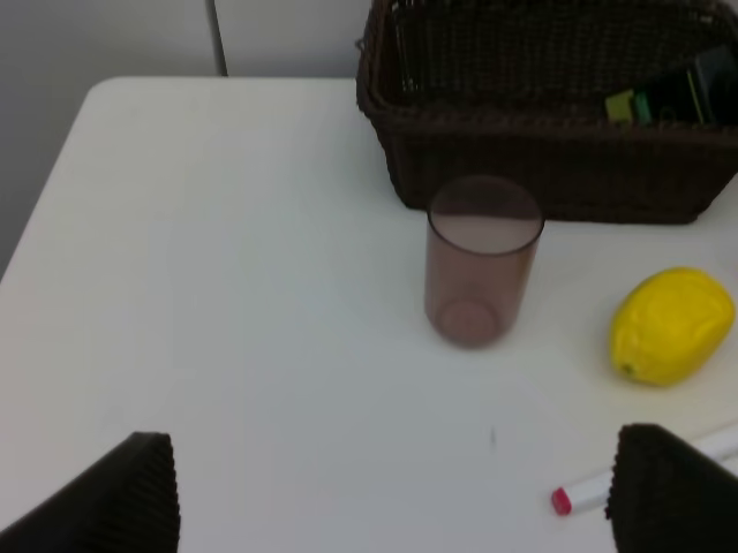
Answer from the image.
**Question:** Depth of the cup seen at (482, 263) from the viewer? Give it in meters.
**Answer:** About 0.393 m.

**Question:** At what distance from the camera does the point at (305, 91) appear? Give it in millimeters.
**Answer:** About 657 mm.

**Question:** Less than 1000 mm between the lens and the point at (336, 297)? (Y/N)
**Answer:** Y.

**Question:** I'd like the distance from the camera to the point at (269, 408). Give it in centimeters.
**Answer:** About 43.9 cm.

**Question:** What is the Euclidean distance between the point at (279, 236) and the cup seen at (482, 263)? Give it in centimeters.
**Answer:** About 19.7 cm.

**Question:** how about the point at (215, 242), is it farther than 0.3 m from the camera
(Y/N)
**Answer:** Y.

